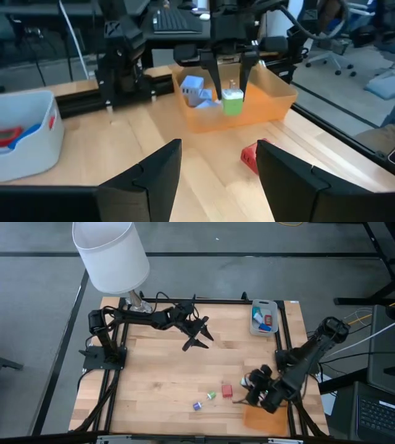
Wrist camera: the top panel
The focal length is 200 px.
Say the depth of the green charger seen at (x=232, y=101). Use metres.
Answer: 0.345 metres
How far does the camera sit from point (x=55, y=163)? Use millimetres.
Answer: 334 millimetres
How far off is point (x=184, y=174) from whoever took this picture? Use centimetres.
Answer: 33.3 centimetres
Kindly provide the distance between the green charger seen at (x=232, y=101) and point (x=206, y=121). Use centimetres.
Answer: 8.1 centimetres
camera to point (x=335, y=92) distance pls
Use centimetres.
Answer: 234.6 centimetres
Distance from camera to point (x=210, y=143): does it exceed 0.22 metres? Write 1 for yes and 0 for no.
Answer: 1
